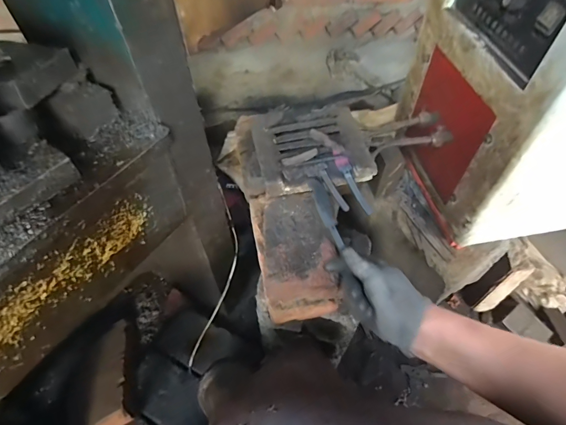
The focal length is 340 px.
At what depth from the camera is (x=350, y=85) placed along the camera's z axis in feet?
4.35

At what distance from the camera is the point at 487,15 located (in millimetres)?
475

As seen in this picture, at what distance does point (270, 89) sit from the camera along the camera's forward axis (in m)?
1.33

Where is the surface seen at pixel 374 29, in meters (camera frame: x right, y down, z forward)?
(0.368, -0.733, 1.357)

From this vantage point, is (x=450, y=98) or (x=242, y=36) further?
(x=242, y=36)

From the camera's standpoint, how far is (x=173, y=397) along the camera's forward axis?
81.0 cm

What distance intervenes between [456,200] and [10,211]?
605 mm

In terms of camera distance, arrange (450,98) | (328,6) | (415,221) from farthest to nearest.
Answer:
(328,6)
(415,221)
(450,98)

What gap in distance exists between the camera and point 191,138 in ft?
1.66

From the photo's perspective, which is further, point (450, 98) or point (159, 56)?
point (450, 98)

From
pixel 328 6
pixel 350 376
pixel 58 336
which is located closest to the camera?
pixel 58 336

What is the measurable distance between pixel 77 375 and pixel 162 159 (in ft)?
2.52

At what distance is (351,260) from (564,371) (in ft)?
0.78

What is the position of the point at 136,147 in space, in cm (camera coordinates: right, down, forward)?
(-17.1, -7.7, 41.9)

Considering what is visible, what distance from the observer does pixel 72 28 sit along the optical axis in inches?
15.74

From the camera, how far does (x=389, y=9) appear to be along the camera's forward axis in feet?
4.27

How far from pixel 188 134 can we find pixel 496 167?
43.9cm

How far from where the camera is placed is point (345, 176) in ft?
1.79

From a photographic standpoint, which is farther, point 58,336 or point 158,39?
point 58,336

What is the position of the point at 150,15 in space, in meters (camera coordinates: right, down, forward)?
(-0.139, -0.209, 0.376)

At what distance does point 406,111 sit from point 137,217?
1.827ft

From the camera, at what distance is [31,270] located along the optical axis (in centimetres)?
38.5

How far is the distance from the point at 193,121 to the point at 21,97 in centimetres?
19.2
